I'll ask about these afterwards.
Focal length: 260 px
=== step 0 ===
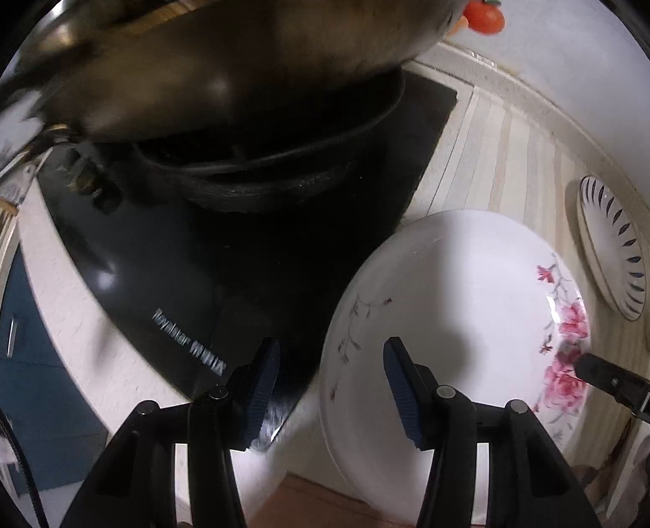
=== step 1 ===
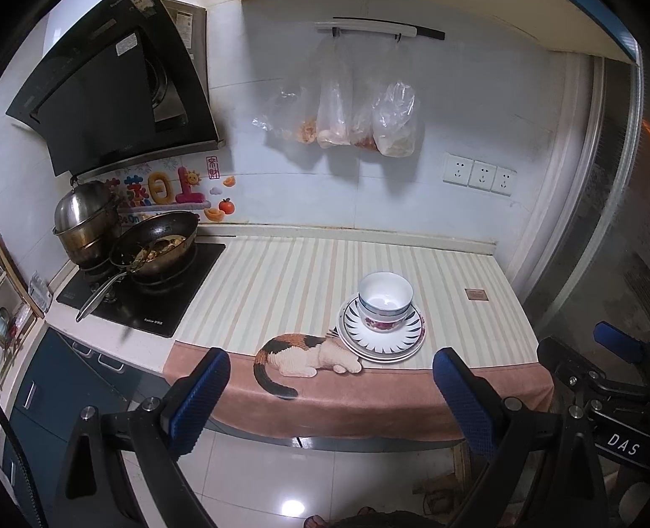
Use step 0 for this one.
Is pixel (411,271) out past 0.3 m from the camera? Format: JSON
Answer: {"answer": false}
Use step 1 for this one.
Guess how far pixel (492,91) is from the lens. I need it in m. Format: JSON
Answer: {"answer_m": 0.500}
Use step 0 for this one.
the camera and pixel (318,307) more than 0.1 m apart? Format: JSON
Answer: {"answer": true}
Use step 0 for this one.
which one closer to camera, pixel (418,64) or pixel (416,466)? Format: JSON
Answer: {"answer": "pixel (416,466)"}
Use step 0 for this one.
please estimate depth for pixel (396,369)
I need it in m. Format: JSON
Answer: {"answer_m": 0.095}
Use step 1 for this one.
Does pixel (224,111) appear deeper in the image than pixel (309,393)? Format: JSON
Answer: {"answer": true}
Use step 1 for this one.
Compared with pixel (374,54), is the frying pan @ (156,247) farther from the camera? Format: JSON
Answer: {"answer": true}
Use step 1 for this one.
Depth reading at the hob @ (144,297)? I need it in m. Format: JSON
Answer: {"answer_m": 0.638}
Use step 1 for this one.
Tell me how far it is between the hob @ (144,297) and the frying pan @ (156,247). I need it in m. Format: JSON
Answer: {"answer_m": 0.169}
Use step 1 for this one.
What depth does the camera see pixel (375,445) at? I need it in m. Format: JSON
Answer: {"answer_m": 0.824}
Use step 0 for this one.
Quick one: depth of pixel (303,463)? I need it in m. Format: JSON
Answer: {"answer_m": 0.139}
